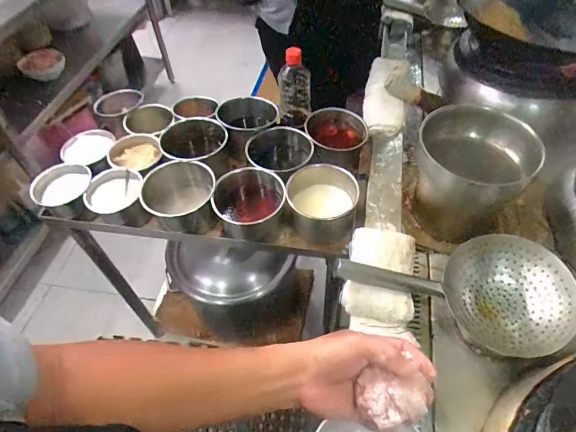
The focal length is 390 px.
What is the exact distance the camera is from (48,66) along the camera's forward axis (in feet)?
5.04

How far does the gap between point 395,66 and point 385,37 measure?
99 millimetres

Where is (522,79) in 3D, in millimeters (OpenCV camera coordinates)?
(647, -377, 1028)

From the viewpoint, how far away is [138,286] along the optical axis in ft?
4.68

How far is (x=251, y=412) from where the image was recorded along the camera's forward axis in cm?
37.6

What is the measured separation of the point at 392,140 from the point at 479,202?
0.957ft

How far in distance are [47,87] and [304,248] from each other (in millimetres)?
1283

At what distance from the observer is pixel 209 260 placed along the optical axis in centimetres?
107.4

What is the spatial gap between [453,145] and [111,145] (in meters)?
0.78

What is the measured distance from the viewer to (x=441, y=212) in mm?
784

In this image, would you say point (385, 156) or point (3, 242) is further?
point (3, 242)

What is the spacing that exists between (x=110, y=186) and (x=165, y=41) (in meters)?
1.77

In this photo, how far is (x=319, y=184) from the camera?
0.85m

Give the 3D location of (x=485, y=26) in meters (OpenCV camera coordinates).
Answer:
(0.524, -0.503, 0.996)

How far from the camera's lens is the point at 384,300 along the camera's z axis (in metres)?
0.65

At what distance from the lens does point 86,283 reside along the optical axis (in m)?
1.47

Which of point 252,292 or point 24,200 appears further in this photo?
point 24,200

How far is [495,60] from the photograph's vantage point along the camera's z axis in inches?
40.48

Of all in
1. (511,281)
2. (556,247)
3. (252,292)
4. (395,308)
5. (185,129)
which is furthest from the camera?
(252,292)

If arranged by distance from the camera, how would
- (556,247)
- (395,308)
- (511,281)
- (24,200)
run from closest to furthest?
(395,308) < (511,281) < (556,247) < (24,200)

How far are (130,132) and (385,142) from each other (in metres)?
0.59

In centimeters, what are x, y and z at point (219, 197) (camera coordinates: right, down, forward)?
(-14.6, -4.0, 85.6)

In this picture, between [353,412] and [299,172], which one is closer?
[353,412]
